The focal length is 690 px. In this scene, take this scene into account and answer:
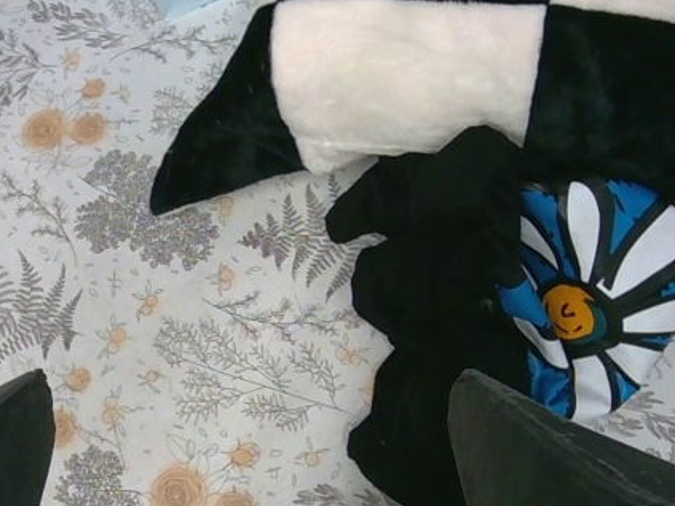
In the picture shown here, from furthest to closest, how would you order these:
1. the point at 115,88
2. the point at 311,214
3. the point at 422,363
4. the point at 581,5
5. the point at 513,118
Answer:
the point at 115,88
the point at 311,214
the point at 422,363
the point at 513,118
the point at 581,5

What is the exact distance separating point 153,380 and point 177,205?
0.136 m

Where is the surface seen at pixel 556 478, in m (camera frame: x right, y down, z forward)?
(0.030, 0.031, 0.098)

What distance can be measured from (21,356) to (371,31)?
34.8 cm

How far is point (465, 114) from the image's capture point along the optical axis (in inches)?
16.46

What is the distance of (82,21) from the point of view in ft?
1.994

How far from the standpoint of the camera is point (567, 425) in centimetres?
11.3

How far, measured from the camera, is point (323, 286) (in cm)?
51.3

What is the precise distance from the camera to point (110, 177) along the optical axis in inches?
21.77

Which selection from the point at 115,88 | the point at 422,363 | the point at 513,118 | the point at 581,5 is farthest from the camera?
the point at 115,88

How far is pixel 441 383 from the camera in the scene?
0.438m

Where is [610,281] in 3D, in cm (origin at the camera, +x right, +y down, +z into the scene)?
(15.5, 1.7, 41.9)

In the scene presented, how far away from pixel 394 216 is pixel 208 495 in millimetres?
233

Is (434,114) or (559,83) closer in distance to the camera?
(559,83)

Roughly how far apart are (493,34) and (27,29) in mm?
434

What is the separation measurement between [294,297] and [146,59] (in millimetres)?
252

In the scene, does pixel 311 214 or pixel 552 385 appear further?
pixel 311 214

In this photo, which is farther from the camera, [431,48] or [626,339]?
[626,339]

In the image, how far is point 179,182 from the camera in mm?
511

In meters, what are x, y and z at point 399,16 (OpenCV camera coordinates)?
(0.032, -0.129, 0.394)

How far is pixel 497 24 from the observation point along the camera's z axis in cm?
38.4

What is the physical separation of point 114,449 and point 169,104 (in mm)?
283

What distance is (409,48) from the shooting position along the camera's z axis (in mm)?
399
